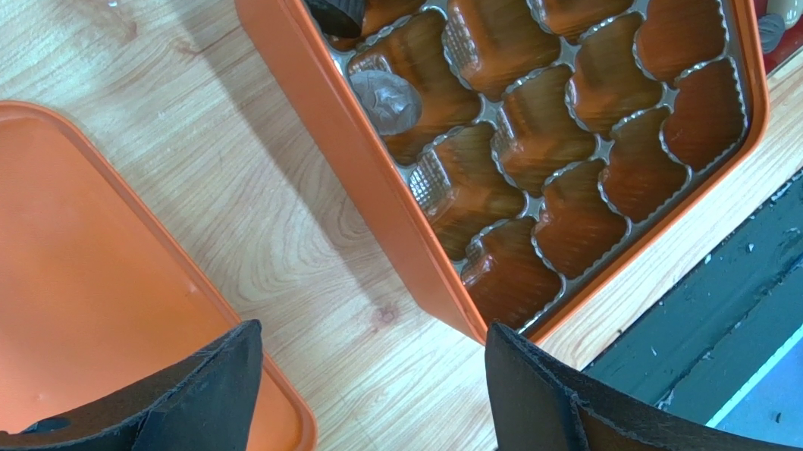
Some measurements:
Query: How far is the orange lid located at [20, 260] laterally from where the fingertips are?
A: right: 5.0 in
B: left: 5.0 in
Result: B
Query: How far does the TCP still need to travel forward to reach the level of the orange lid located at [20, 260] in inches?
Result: 1.4 in
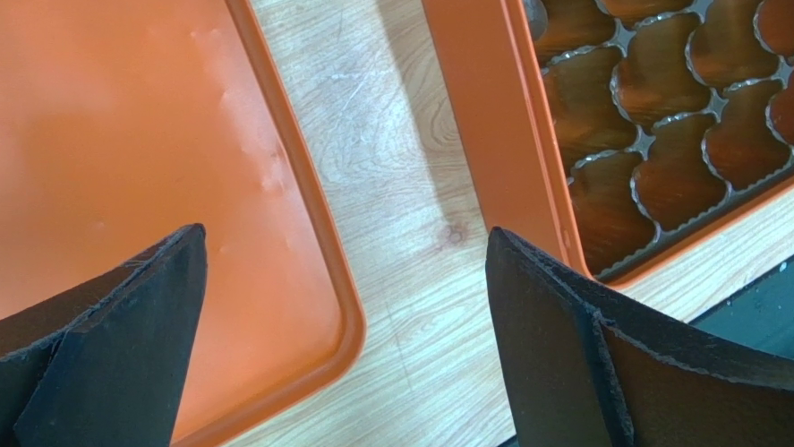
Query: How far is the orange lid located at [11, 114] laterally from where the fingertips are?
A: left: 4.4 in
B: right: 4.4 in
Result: A
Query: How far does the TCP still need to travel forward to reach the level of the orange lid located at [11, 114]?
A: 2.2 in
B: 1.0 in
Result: A
